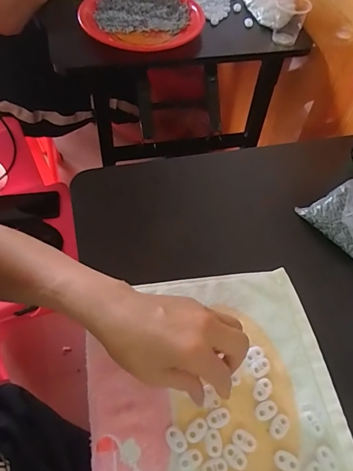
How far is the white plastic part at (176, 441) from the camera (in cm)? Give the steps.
Opposite edges: (168, 427), (184, 451)
Physical size ≈ 2.5 cm
Size in pixels = √((184 - 168)² + (451 - 427)²) = 29 px
Focal length ≈ 380 px
Distance = focal length · physical size / size in pixels = 380 · 2.5 / 29 = 32.8 cm
